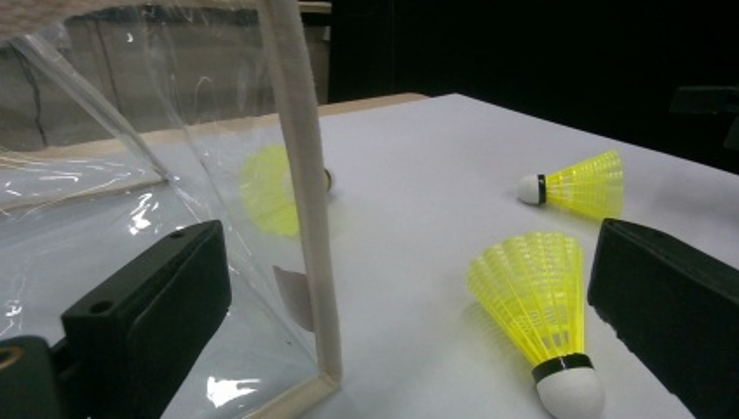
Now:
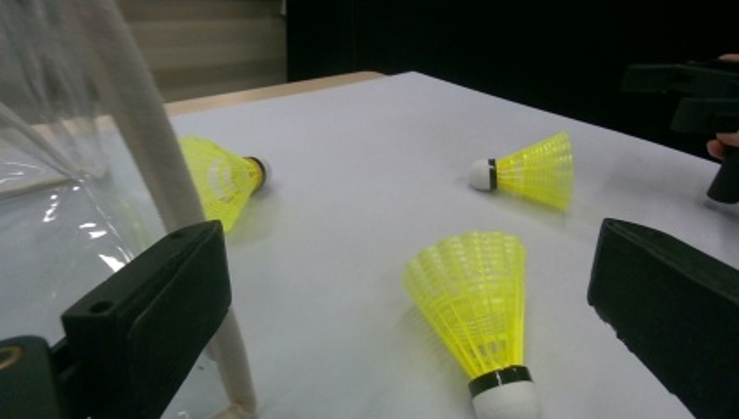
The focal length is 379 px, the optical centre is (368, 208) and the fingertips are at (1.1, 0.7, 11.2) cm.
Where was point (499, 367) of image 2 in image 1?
[562, 354]
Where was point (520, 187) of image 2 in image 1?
[568, 201]
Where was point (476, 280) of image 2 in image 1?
[540, 275]
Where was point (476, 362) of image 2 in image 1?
[540, 349]
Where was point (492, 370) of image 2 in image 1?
[556, 357]
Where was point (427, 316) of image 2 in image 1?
[490, 310]
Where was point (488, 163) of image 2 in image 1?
[538, 178]
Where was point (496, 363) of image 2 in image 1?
[560, 350]
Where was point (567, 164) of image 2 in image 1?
[616, 180]
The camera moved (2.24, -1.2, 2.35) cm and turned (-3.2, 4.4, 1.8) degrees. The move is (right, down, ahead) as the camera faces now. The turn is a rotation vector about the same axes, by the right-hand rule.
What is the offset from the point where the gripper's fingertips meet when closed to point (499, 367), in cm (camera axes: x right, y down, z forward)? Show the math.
Match in image 1: (562, 354)
Lens distortion: small
With the camera's turn undone = (562, 354) rotated by (3.2, -4.4, -1.8) degrees = (527, 320)
Shift in y = 320 - 367 = -47 px
Pixels from centre = 320 - 208 = 112 px
Depth = (focal length · move down - pixels from centre · move ahead) / shift = (379 · (-1.2) - 112 · 2.35) / (-47) = (-454.8 - 263.2) / (-47) = -718 / (-47) = 15.3 cm
Right of the camera = (x - centre x) · depth / focal length = (499 - 368) · 15.3 / 379 = 5.3 cm
Down from the camera = (y - centre y) · depth / focal length = (367 - 208) · 15.3 / 379 = 6.4 cm
Offset = (right, down, depth) - fingertips = (5.3, 6.4, 15.3) - (1.1, 0.7, 11.2) = (4.2, 5.7, 4.1) cm
Would closing now pinch that exact spot? no
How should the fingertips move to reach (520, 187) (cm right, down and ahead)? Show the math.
Match in image 1: (568, 201)
Lens distortion: small, but there's too little parallax to triangulate reliably
Depth ≈ 31.4 cm
Right of the camera = (x - centre x) · depth / focal length = (520 - 368) · 31.4 / 379 = 12.6 cm
Down from the camera = (y - centre y) · depth / focal length = (187 - 208) · 31.4 / 379 = -1.7 cm
Offset = (right, down, depth) - fingertips = (12.6, -1.7, 31.4) - (1.1, 0.7, 11.2) = (11.5, -2.4, 20.2) cm
Would closing now pinch that exact spot? no
